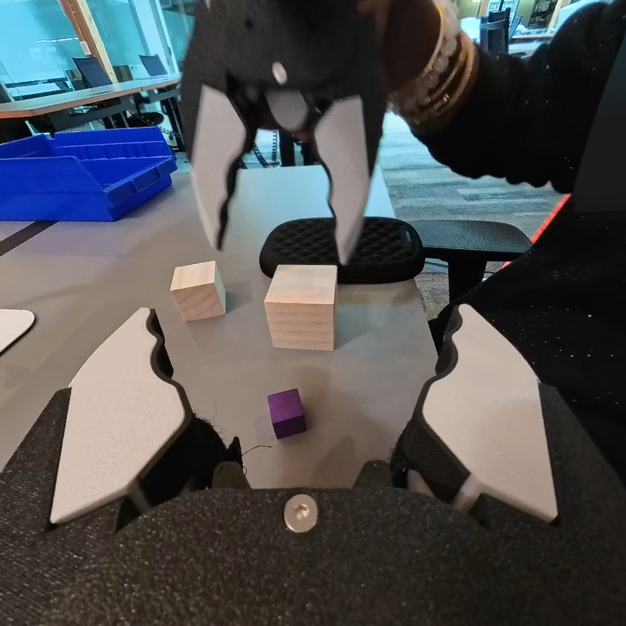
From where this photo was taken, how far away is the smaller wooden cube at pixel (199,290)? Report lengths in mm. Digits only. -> 252
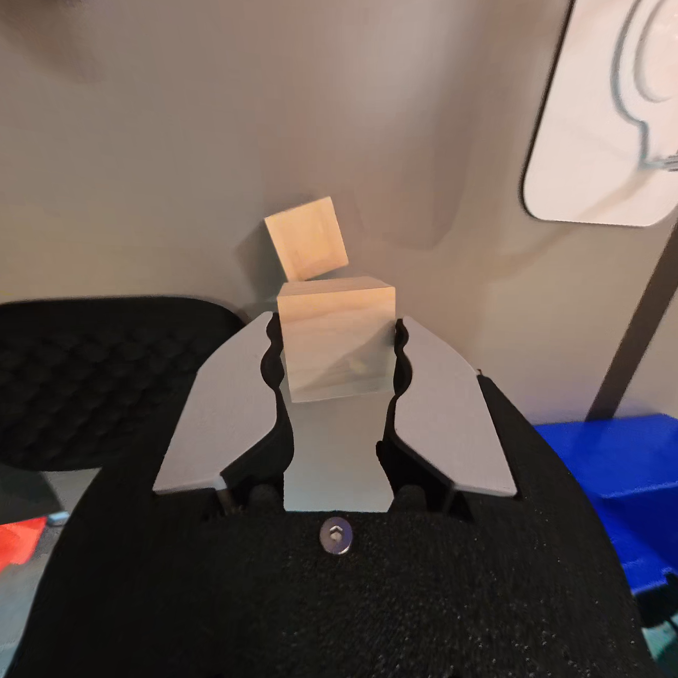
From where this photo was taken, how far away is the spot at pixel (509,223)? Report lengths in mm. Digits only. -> 230
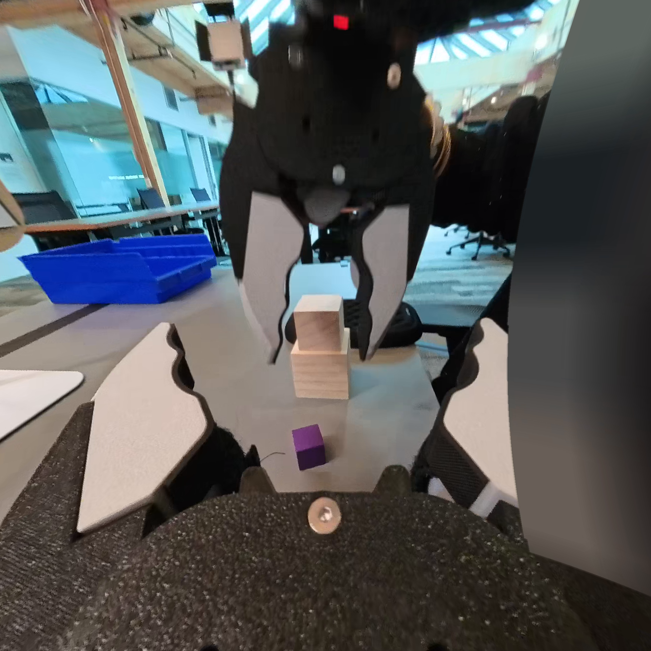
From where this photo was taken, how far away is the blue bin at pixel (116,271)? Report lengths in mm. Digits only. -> 507
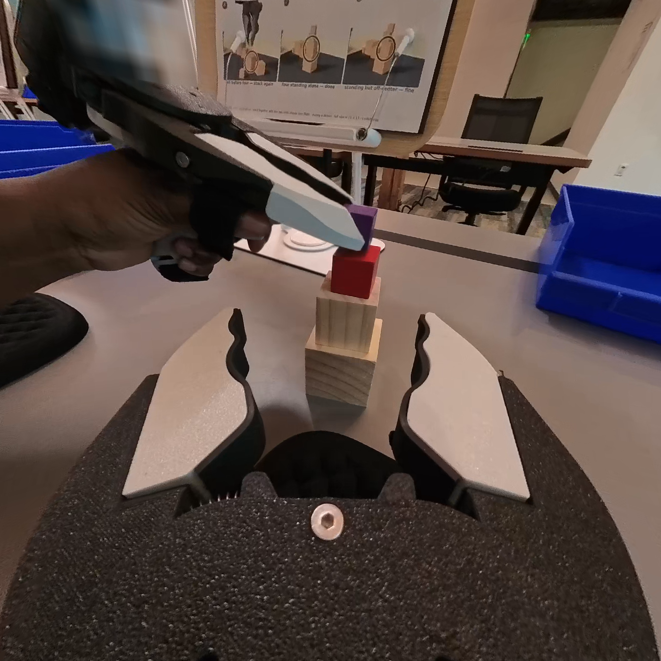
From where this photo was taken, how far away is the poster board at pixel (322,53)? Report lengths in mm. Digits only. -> 307
